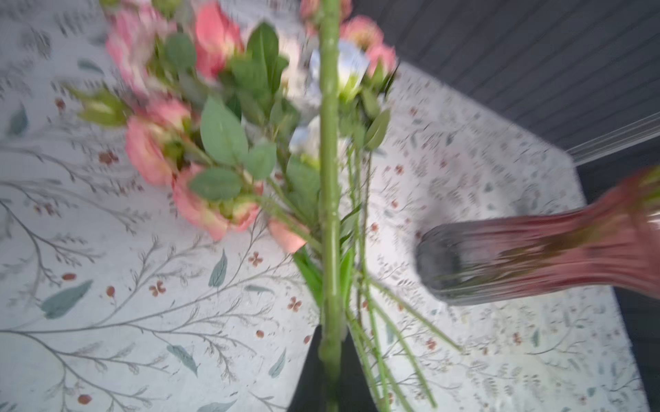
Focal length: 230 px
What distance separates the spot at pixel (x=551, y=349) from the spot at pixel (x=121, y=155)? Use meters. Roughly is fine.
0.66 meters.
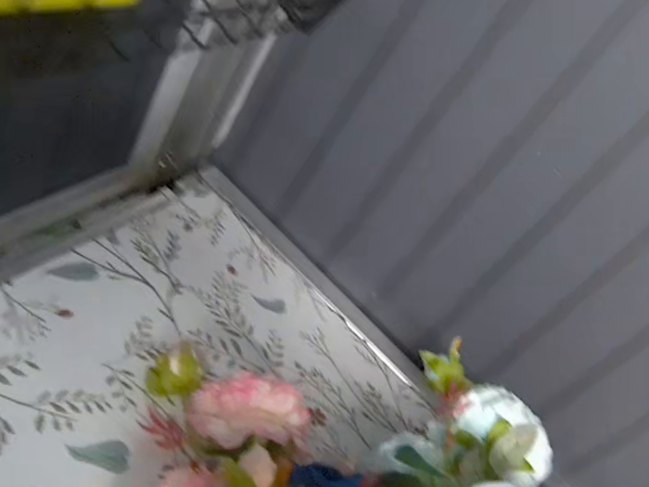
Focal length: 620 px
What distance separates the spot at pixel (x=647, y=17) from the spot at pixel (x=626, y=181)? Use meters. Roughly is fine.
0.10 meters.
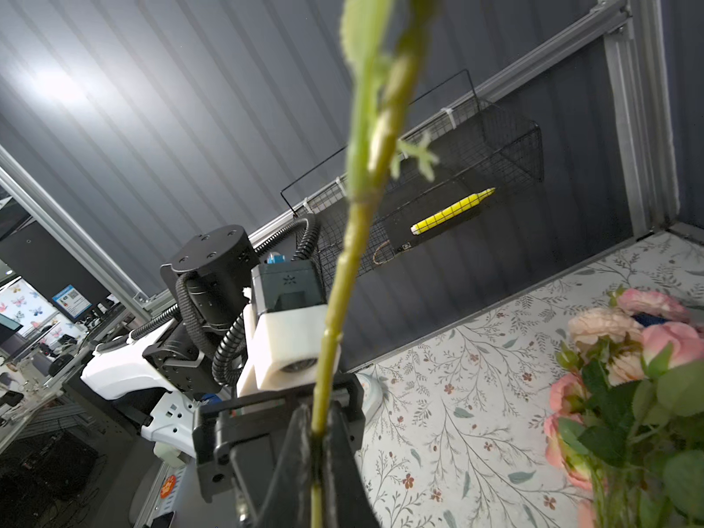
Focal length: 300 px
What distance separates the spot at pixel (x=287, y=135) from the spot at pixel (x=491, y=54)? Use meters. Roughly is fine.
0.36 meters.
